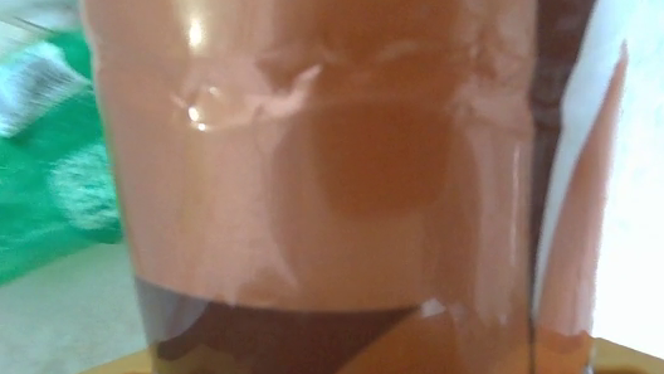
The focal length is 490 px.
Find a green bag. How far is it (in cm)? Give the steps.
Pixel: (45, 204)
Edges: (15, 53), (48, 261)
Apparent span = √((48 - 15)² + (261 - 53)²) = 211 px
Actual span ≈ 6.7 cm
Distance = focal length × actual span / apparent span = 490 × 6.7 / 211 = 15.6 cm
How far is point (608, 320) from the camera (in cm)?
14.9
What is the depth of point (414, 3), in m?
0.055
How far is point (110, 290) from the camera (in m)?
0.186
